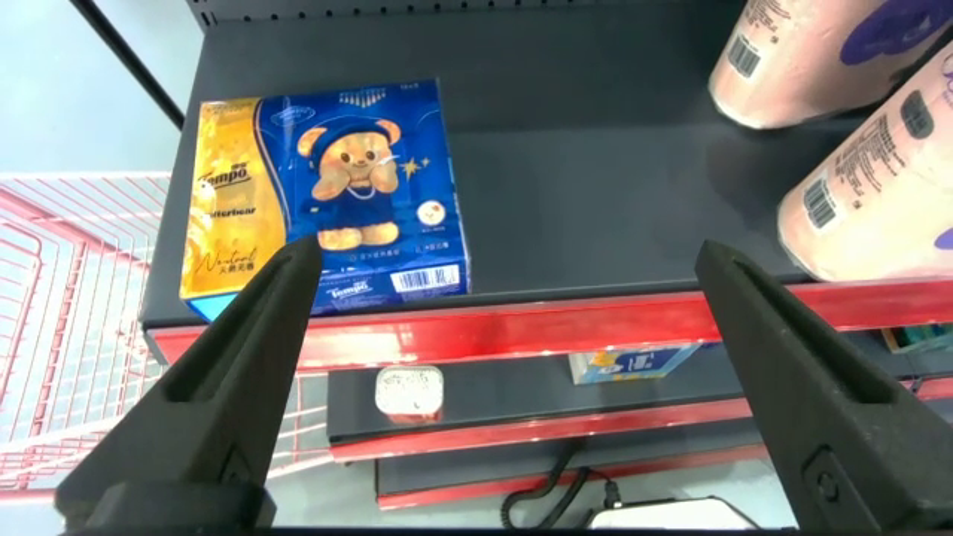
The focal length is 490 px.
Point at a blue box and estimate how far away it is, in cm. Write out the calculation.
Location: (322, 164)
Endpoints: (189, 215), (454, 189)
Apparent size = sqrt((454 - 189)^2 + (215 - 189)^2) = 266 px
Actual size ≈ 15.3 cm
Distance = focal length * actual size / apparent size = 490 * 15.3 / 266 = 28.2 cm
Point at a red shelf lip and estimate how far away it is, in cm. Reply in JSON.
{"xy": [544, 328], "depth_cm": 31.5}
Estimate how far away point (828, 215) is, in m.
0.28
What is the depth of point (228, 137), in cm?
29.8
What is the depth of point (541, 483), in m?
1.04
